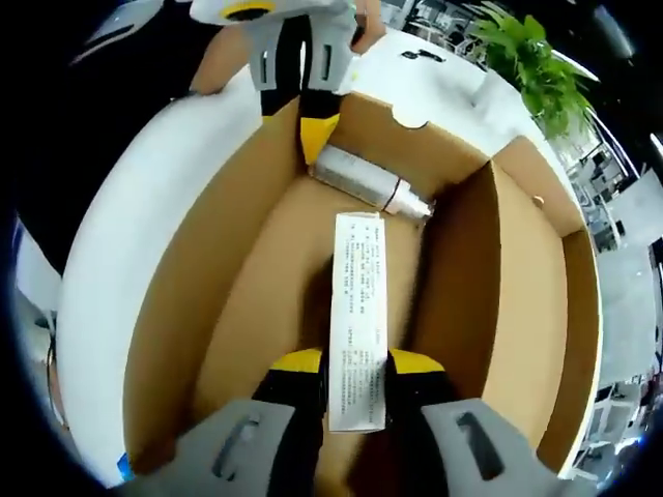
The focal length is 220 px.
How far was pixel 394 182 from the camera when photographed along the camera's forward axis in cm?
18.7

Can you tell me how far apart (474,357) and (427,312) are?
2.73 inches

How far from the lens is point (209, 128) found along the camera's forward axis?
214mm

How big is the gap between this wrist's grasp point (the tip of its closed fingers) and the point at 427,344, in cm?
5.6

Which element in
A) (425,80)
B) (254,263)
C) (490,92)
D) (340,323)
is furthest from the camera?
(425,80)

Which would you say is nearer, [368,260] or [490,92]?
[368,260]

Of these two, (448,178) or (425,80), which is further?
(425,80)

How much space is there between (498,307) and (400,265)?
103mm

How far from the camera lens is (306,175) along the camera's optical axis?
206mm

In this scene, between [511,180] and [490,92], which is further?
[490,92]

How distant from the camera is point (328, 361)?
10.4 cm

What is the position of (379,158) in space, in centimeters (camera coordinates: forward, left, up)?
(18.1, -3.0, 8.4)

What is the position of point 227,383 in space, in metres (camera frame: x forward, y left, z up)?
(0.128, 0.091, -0.101)

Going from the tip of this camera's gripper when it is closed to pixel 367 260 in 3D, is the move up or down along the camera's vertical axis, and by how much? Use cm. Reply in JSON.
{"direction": "up", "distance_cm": 5.1}

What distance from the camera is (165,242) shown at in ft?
0.508

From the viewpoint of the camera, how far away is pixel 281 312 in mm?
158

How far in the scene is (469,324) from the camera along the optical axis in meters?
0.116

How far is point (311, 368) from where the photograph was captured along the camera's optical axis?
0.086m

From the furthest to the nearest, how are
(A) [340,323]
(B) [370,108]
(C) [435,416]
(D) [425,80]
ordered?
(D) [425,80] → (B) [370,108] → (A) [340,323] → (C) [435,416]

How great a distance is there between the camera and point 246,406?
0.054m

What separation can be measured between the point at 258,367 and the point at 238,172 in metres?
0.135

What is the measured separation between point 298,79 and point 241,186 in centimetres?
9.2

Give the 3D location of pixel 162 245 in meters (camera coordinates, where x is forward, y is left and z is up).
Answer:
(0.153, 0.175, 0.007)

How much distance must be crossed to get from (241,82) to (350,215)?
364 millimetres

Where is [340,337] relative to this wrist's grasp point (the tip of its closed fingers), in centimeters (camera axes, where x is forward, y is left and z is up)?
(-2.8, 1.4, 1.5)

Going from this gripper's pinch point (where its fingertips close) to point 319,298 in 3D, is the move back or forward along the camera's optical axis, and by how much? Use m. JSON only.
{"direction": "forward", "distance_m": 0.040}

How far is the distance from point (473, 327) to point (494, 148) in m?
0.413
